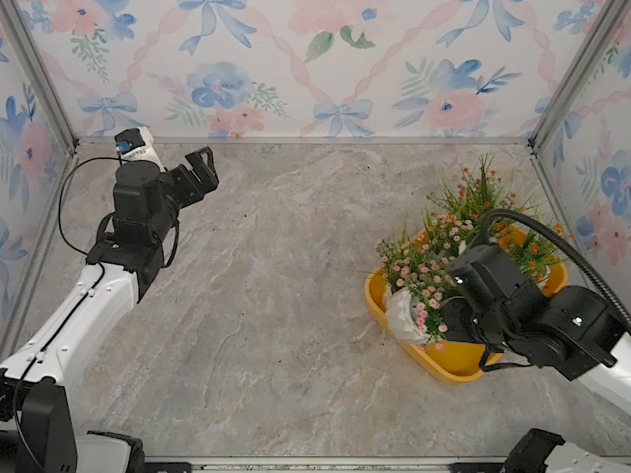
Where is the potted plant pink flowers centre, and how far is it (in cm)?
(428, 247), 83.9 cm
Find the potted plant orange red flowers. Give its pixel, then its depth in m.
(538, 258), 0.874 m
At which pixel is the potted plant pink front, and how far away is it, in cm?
(412, 301), 72.8 cm
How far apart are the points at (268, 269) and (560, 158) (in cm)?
76.6
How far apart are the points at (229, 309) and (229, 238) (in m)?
0.16
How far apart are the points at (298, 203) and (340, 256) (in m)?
0.16
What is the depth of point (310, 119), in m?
1.22
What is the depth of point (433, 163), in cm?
118.9
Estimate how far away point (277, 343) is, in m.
0.91
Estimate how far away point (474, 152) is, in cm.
121.3
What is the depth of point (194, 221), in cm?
107.6
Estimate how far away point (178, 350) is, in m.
0.90
